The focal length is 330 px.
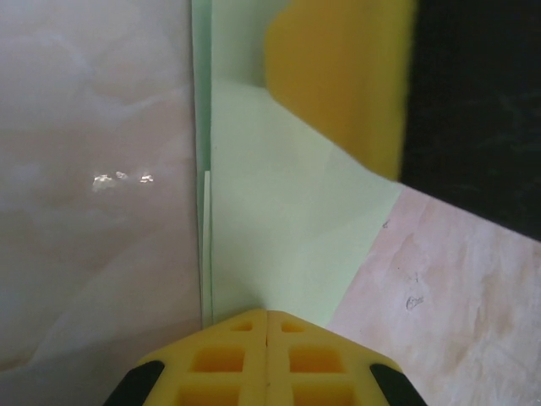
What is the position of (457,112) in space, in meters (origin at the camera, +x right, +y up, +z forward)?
(0.022, 0.010, 0.037)

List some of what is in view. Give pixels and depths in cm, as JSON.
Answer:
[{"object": "paper", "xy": [279, 220], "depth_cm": 9.4}]

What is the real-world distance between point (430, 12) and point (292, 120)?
0.193 feet

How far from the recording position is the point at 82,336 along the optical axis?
0.226 ft

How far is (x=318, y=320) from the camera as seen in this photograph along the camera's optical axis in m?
0.108

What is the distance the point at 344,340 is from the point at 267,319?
20 millimetres

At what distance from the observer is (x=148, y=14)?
0.238ft

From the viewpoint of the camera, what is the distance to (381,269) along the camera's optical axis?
0.129m

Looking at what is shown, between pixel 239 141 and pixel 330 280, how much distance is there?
56 millimetres

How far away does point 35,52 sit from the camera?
6.1 centimetres

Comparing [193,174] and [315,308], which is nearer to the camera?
[193,174]

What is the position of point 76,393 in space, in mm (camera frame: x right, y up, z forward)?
(-39, -39, 69)

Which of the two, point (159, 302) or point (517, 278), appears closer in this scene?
point (159, 302)

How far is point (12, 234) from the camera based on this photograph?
2.41 inches

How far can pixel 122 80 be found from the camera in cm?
7.0

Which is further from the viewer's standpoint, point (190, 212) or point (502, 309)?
point (502, 309)

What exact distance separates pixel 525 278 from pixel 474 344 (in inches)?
3.35

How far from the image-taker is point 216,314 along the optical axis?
0.087 meters
